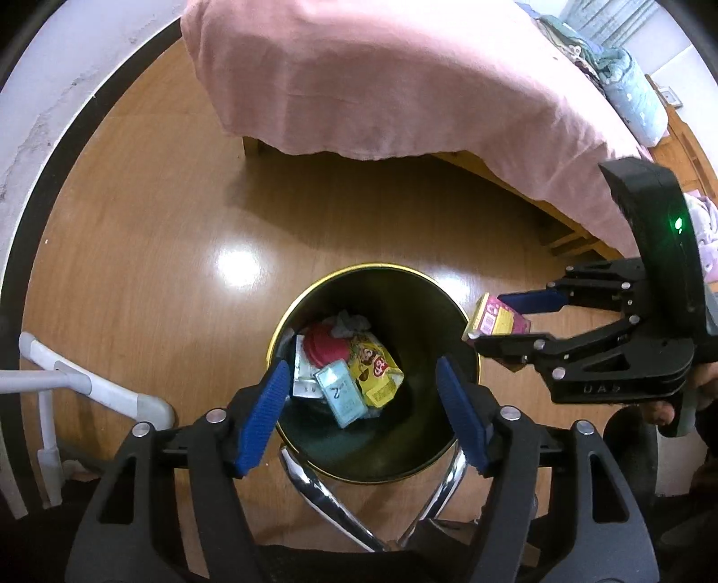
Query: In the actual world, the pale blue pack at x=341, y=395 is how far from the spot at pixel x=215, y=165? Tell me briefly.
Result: About 56.3 cm, straight-line.
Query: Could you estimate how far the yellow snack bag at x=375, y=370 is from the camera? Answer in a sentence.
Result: Its depth is about 44.7 cm.
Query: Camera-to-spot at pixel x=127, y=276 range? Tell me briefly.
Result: About 42.7 cm from the camera.
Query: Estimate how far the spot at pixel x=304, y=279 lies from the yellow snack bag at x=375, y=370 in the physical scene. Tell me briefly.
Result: Close to 22.8 cm.
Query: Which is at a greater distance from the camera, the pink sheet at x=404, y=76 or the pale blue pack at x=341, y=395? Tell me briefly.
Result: Probably the pale blue pack.
